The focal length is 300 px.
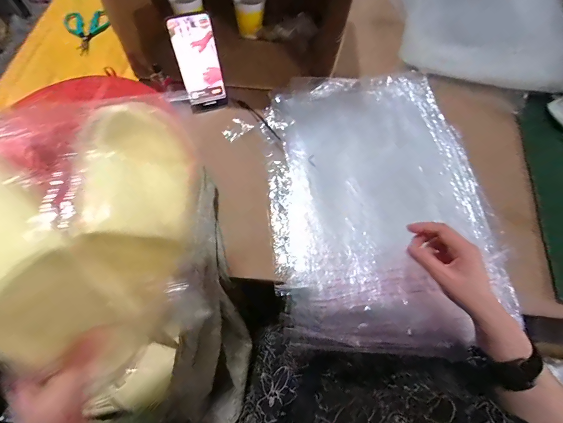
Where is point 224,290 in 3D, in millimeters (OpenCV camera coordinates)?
(-92, 129, 484)

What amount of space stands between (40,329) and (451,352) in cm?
50.9

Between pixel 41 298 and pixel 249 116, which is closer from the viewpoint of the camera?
pixel 41 298

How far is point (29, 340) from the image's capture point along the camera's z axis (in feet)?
0.791

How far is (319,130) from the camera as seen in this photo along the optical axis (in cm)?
58.3

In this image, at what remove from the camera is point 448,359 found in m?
0.442

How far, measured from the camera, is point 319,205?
20.09 inches

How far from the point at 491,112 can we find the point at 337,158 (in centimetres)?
42.2

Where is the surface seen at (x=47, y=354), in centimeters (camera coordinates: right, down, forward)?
(-19.9, 12.1, 25.1)

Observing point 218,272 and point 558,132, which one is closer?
point 218,272

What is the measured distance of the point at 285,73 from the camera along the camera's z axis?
0.723 metres

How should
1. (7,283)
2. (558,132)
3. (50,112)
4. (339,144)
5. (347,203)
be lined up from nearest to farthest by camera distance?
(7,283) → (50,112) → (347,203) → (339,144) → (558,132)

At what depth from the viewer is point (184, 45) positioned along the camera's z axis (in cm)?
52.4

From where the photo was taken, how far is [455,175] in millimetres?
555

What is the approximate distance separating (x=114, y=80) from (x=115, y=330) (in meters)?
0.384

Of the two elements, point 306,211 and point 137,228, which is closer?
point 137,228

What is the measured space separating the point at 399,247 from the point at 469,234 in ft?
0.432

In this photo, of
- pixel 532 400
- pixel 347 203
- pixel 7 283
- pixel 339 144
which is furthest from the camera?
pixel 339 144

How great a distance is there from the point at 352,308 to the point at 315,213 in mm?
161

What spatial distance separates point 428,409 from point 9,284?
35.1cm

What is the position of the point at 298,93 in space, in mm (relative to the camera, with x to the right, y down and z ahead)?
(35, -242, 606)

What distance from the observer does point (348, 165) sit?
1.831ft

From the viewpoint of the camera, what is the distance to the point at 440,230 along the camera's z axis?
40.7 centimetres
